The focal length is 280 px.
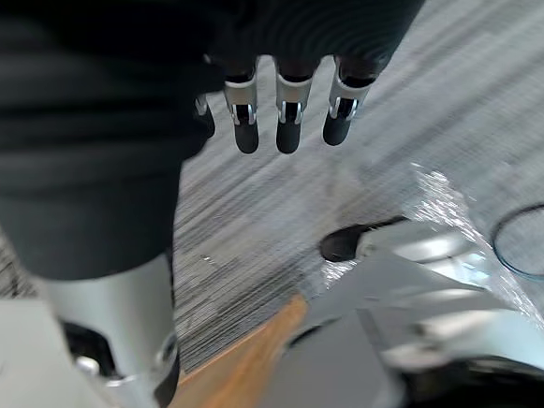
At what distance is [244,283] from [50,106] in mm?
584

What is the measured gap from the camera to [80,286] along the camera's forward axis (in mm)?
52

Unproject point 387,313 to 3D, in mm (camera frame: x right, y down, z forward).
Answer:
(42, 39, 99)

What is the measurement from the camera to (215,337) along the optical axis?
0.592 meters

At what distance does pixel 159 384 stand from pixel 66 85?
0.065 metres

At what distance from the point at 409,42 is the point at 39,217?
72.1 cm

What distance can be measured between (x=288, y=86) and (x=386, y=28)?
3.44 inches

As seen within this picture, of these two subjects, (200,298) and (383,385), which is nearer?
(383,385)

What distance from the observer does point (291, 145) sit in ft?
0.652

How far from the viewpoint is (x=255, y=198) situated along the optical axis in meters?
0.620

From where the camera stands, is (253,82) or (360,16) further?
(253,82)

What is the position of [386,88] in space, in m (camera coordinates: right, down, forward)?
(0.234, -0.236, 0.592)

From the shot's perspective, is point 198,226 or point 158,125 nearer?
point 158,125

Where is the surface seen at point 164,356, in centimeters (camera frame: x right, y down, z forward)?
(-2.6, 3.7, 6.6)

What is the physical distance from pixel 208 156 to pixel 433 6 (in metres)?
0.571

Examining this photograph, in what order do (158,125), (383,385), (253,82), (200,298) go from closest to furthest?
(158,125) → (383,385) → (253,82) → (200,298)

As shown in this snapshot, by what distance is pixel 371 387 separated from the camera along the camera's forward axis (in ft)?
0.247

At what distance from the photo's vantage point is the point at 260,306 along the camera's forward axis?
0.579 metres

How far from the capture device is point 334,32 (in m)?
0.068

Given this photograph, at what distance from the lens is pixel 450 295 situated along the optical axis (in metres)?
0.097

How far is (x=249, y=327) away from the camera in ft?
1.888

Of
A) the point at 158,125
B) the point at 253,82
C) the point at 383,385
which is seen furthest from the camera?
the point at 253,82
